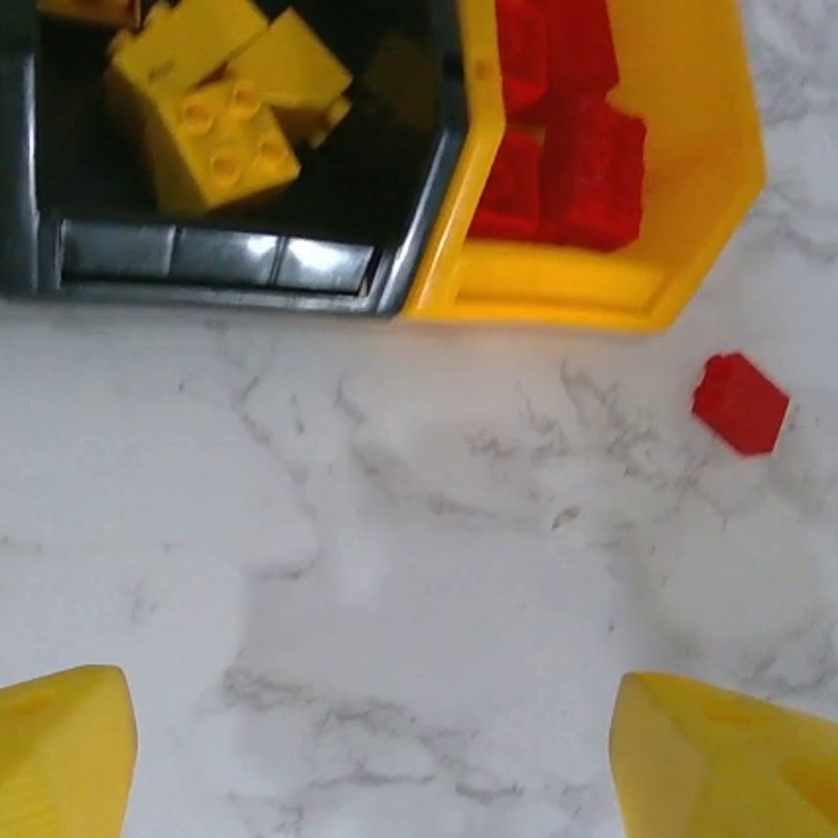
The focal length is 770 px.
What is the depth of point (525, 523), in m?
0.302
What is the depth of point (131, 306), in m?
0.245
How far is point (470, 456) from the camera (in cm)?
29.4
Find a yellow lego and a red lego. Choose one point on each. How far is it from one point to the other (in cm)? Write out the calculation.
Yellow lego: pixel (217, 148), depth ≈ 21.9 cm
Red lego: pixel (738, 403), depth ≈ 33.9 cm
Difference across the image ≈ 21.6 cm
Depth difference = 33.9 - 21.9 = 12.0 cm
Straight-line distance = √(difference across the image² + depth difference²) = √(21.6² + 12.0²) = 24.7 cm
